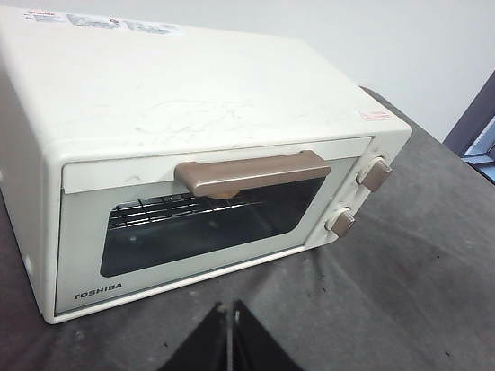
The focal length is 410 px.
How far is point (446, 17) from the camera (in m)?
1.088
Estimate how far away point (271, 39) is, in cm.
49.0
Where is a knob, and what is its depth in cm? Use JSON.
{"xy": [376, 172], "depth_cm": 43.3}
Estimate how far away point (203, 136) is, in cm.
29.1
